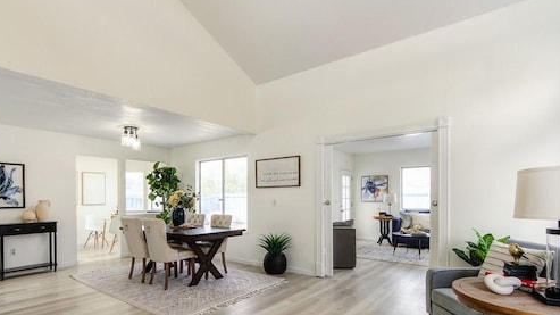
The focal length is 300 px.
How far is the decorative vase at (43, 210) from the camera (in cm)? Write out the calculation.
Edges: (42, 199), (42, 221)
Physical size ≈ 37.1 cm
Size in pixels = 221 - 199 = 22 px
Distance from the camera = focal length * physical size / size in pixels = 300 * 37.1 / 22 = 505.9 cm
